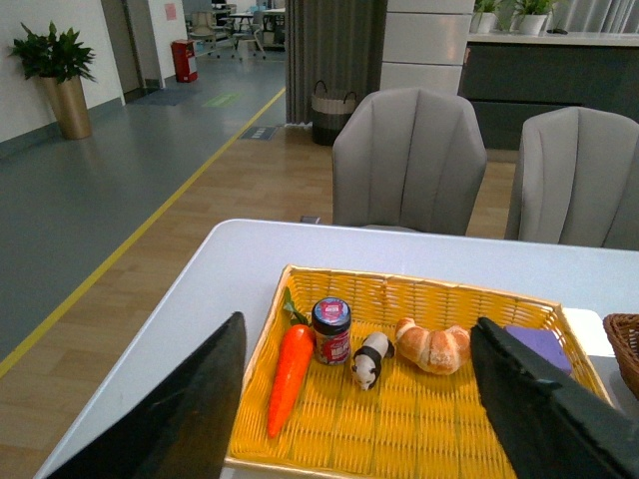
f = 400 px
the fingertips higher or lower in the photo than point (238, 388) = higher
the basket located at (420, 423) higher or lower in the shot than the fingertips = lower
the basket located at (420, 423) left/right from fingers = 10 centimeters right
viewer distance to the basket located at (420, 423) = 44 centimeters
